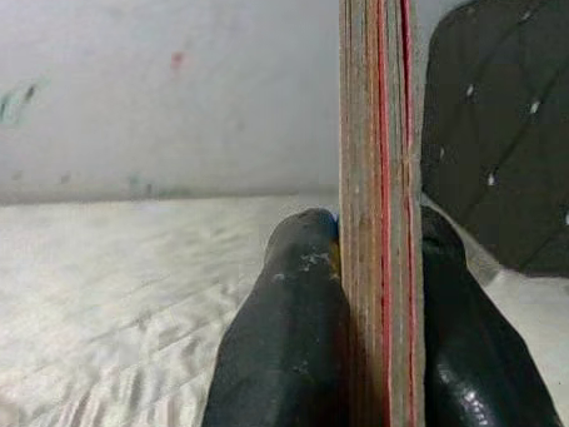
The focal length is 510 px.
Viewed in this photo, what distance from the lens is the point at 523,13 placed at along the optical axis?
0.99 m

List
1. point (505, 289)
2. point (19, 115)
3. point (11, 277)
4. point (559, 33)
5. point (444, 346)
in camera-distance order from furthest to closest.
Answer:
1. point (19, 115)
2. point (11, 277)
3. point (559, 33)
4. point (505, 289)
5. point (444, 346)

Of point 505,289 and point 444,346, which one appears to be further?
point 505,289

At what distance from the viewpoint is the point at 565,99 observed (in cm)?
82.9

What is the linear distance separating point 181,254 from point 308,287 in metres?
1.09

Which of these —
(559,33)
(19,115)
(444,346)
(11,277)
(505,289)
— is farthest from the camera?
(19,115)

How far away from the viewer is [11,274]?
1.07 m

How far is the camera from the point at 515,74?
0.97 m

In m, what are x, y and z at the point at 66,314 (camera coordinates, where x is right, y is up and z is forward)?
(-0.381, -0.178, 0.930)

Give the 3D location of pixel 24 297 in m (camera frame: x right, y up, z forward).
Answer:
(-0.482, -0.155, 0.988)

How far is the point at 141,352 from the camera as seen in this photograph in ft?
2.72

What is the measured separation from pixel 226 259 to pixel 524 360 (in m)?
1.06

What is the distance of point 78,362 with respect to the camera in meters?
0.81

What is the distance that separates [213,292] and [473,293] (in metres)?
0.94

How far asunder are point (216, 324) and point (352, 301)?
0.85 m

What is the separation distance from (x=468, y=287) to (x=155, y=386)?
29.78 inches

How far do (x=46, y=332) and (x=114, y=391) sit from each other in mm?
211

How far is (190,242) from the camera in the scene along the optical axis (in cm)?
119.9

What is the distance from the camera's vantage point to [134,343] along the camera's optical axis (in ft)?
2.79

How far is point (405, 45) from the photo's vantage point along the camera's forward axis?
72 millimetres

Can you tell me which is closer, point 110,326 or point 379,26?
point 379,26

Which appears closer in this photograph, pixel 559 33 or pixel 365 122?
pixel 365 122

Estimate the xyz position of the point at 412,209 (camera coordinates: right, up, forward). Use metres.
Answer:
(0.017, 0.001, 0.066)
